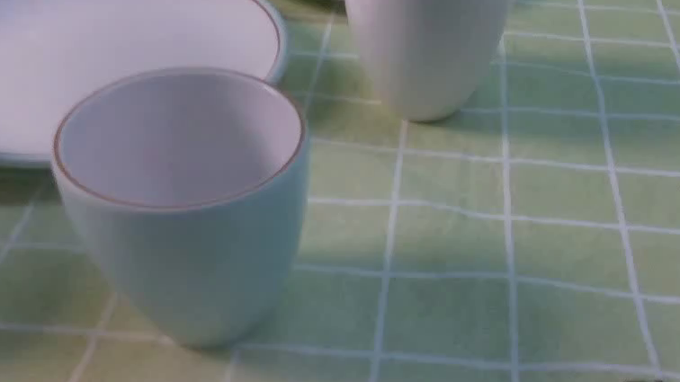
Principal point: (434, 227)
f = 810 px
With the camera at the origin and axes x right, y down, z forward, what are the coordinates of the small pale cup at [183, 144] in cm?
[-8.6, -2.9, 28.0]
